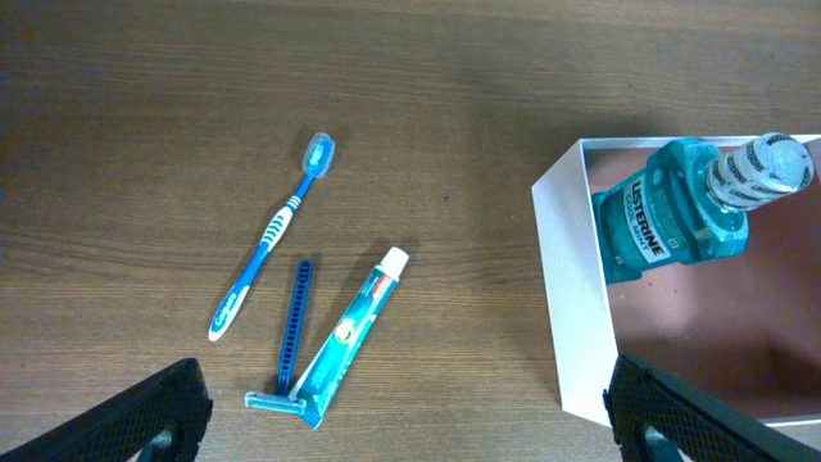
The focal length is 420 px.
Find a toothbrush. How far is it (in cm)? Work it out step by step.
Pixel: (317, 159)
Endpoints: (216, 340), (329, 137)
Size in the image = sqrt((329 - 216)**2 + (340 - 137)**2) = 232 px
Real size ~ 18.4 cm
Depth = focal length * real size / size in the image = 420 * 18.4 / 232 = 33.3 cm
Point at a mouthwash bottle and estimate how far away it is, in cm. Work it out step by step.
Pixel: (671, 216)
Endpoints: (689, 139), (717, 258)
Size in the image = sqrt((717 - 689)**2 + (258 - 139)**2) = 122 px
Real size ~ 7.0 cm
Depth = focal length * real size / size in the image = 420 * 7.0 / 122 = 24.1 cm
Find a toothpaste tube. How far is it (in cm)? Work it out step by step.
Pixel: (312, 392)
Endpoints: (300, 416), (393, 247)
Size in the image = sqrt((393 - 300)**2 + (416 - 247)**2) = 193 px
Real size ~ 14.2 cm
Depth = focal length * real size / size in the image = 420 * 14.2 / 193 = 30.9 cm
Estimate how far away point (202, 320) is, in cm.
32.5
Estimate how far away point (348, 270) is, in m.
0.345
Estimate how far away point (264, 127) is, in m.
0.374
